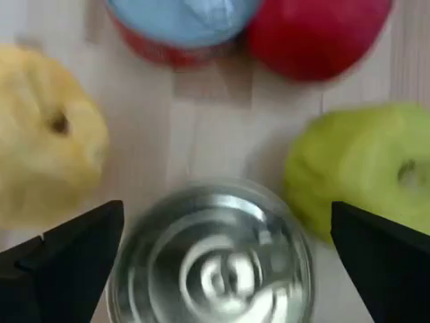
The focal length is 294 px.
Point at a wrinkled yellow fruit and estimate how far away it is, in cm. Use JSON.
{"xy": [3, 135], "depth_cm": 9.7}
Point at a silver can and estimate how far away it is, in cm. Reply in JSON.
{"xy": [213, 260], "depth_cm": 11.3}
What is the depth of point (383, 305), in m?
0.08
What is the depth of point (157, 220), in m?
0.12
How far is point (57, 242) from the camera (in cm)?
7.1
